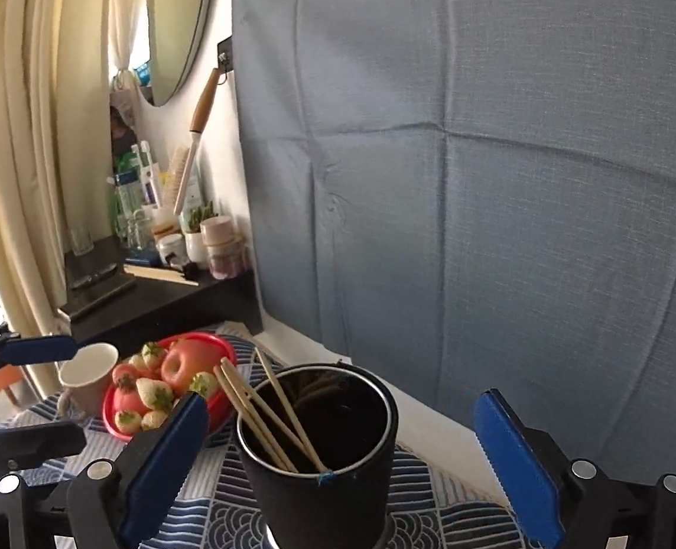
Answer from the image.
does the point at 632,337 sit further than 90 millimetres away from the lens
Yes
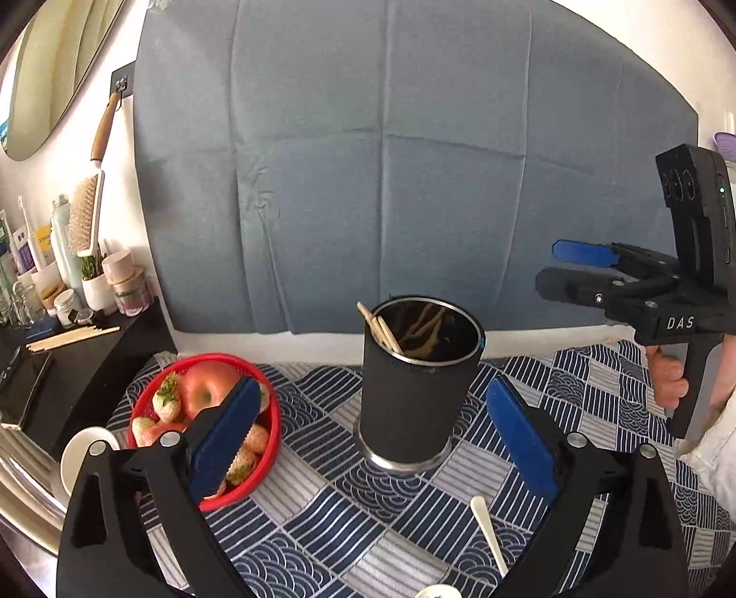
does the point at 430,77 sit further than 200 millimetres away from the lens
Yes
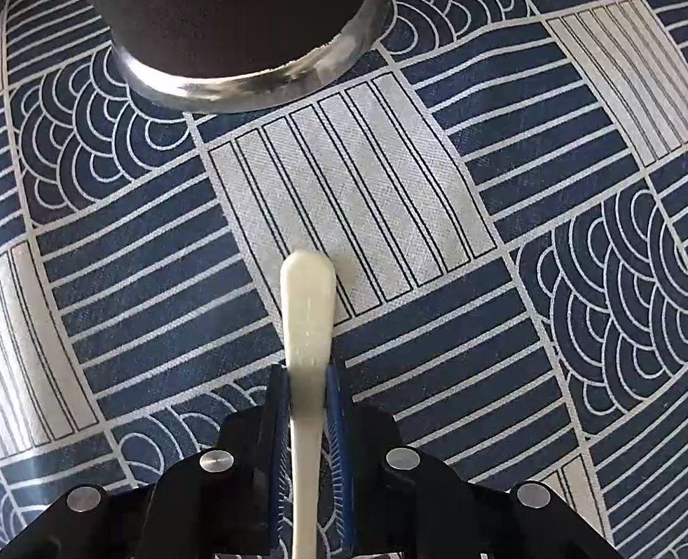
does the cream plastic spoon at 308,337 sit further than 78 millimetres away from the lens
Yes
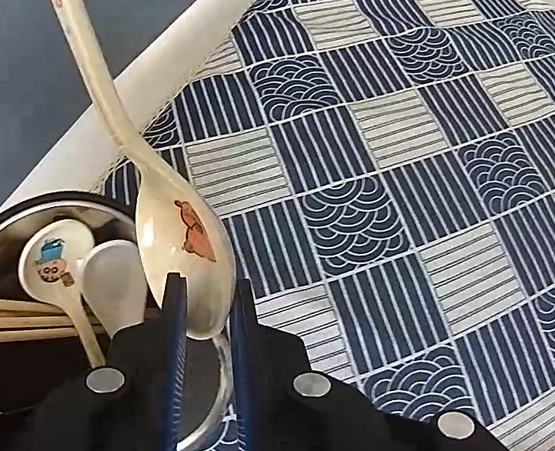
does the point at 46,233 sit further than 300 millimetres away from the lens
No
